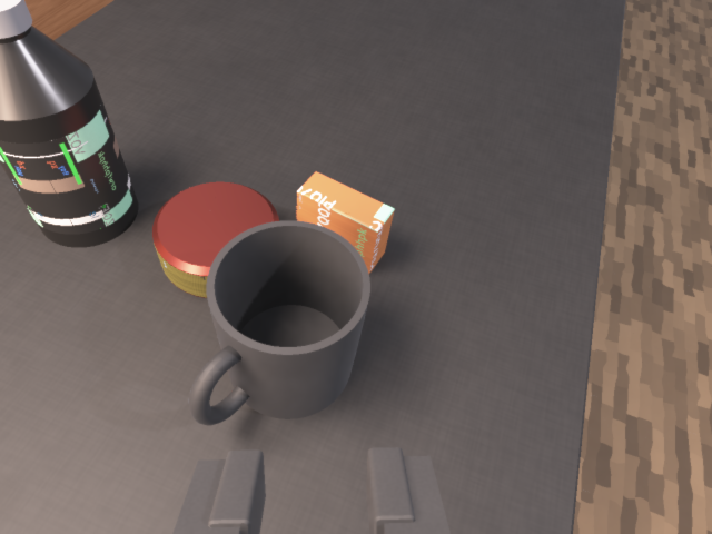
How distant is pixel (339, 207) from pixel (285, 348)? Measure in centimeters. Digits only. 13.6
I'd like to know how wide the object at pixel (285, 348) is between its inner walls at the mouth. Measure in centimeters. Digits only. 7.5
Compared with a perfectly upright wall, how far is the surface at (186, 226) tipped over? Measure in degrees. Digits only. 90
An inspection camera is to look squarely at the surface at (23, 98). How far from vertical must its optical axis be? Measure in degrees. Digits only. 55
